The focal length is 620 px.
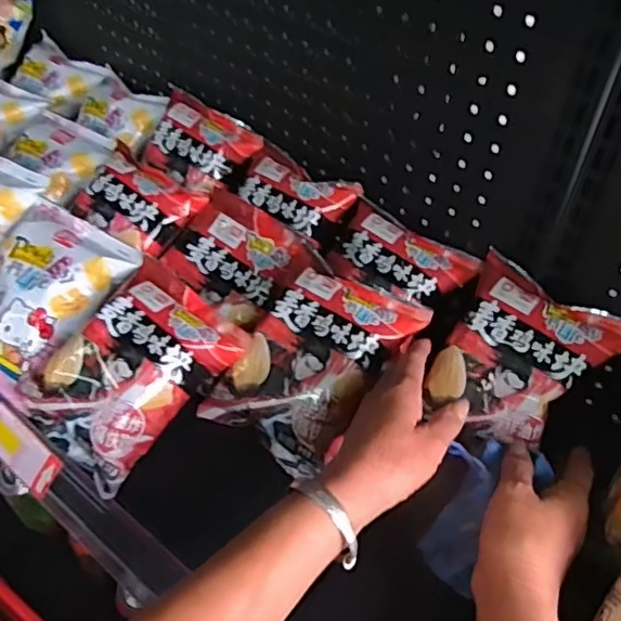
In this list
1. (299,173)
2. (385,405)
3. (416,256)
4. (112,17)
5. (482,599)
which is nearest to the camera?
(482,599)

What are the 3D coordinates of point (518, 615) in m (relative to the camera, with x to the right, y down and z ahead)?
(0.121, 0.177, 0.355)

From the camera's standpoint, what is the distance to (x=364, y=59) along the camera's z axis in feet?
1.742

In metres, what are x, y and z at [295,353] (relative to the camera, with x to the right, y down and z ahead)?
(-0.013, 0.036, 0.516)

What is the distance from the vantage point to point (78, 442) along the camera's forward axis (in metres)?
0.501

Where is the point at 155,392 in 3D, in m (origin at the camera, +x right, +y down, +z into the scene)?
(-0.125, 0.067, 0.503)

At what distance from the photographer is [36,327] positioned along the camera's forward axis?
554 millimetres

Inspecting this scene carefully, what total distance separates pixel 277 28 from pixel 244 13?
4.5 centimetres

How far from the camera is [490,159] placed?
19.65 inches

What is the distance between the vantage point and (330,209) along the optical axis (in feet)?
2.013

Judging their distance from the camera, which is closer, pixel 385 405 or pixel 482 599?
pixel 482 599

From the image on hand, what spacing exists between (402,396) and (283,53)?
354 mm

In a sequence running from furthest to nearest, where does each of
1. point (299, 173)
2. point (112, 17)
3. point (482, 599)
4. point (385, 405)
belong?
point (112, 17) > point (299, 173) > point (385, 405) > point (482, 599)

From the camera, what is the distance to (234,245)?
0.615 m

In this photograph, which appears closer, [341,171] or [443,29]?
[443,29]

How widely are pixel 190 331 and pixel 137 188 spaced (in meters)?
0.197

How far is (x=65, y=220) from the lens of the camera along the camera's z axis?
0.613m

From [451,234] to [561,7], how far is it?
0.217 metres

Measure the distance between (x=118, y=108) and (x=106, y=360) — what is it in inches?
14.17

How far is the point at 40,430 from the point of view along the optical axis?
0.533 meters

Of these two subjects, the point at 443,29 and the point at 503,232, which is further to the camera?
the point at 503,232

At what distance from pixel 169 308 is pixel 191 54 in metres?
0.310

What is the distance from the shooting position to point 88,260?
572 millimetres
